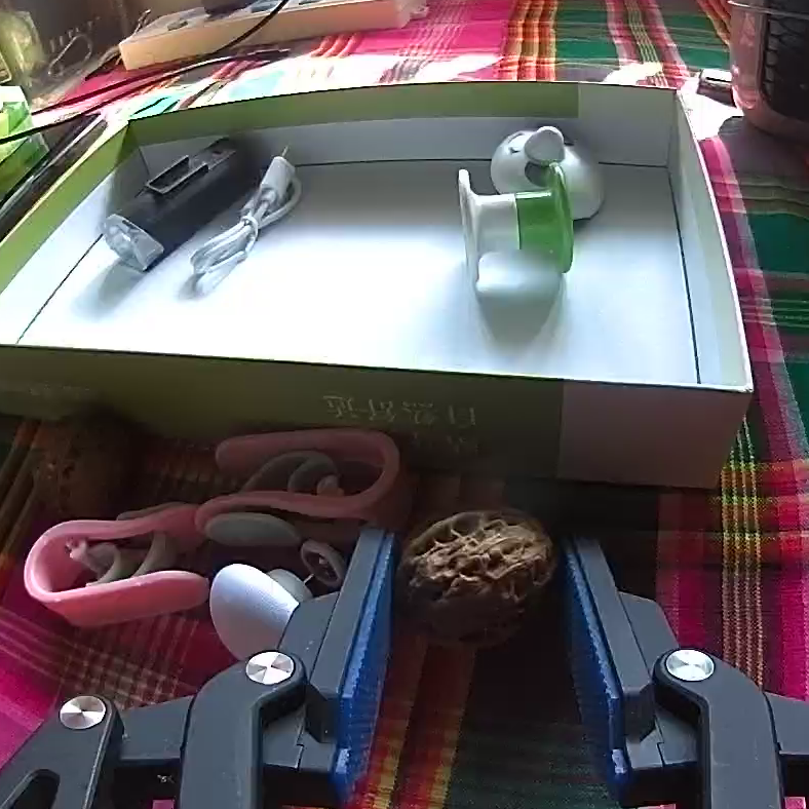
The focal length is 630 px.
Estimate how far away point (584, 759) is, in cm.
10.5
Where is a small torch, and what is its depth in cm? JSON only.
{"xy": [168, 208], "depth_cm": 21.1}
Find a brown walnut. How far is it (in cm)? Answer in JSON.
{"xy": [476, 585], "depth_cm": 10.6}
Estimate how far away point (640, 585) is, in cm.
12.7
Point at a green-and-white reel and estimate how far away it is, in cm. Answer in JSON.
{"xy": [517, 224], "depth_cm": 17.5}
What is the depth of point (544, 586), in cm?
11.0
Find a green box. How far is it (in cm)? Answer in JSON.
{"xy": [374, 403], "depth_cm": 13.2}
